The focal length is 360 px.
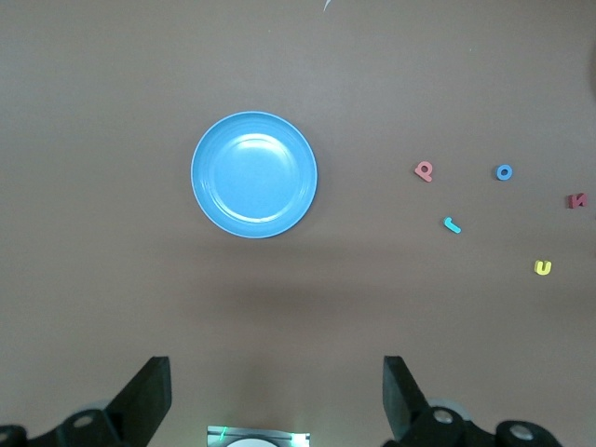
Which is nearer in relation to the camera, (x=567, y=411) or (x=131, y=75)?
(x=131, y=75)

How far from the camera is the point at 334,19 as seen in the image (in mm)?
542

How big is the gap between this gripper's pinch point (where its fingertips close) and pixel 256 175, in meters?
0.449

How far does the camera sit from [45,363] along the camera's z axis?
2.162ft

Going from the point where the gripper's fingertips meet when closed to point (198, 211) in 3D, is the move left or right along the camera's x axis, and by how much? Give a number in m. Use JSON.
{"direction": "left", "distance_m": 0.160}

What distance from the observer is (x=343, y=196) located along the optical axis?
1.956 ft

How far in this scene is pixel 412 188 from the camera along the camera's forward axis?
0.593 meters

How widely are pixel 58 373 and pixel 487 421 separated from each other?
80.8 cm

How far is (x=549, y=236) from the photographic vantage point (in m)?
0.607

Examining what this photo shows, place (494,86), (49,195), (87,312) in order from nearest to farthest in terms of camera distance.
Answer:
(494,86) < (49,195) < (87,312)

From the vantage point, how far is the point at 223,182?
1.920ft

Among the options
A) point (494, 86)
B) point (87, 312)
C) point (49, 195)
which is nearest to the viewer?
point (494, 86)

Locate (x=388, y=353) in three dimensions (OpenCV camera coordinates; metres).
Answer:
(0.159, 0.227, 0.650)

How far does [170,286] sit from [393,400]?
0.561 metres

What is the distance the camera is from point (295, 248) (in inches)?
24.13

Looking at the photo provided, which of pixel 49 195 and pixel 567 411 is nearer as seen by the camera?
pixel 49 195

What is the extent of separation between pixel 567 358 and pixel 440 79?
549 millimetres

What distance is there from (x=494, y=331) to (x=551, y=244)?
180 millimetres

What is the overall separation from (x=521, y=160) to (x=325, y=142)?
320 mm

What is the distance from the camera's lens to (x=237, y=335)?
0.645m

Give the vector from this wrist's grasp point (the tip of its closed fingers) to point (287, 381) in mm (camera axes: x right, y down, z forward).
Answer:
(-15, 221, 498)

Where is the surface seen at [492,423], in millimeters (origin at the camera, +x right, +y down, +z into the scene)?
(362, 370, 676)

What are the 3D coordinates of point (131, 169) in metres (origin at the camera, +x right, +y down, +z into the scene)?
(-0.277, -0.096, 0.589)

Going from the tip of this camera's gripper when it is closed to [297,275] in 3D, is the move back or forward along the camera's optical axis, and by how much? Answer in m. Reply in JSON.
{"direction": "forward", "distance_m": 0.458}

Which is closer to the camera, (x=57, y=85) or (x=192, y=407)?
(x=57, y=85)

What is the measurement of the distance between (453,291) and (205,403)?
49.7 cm

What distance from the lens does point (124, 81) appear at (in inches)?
22.12
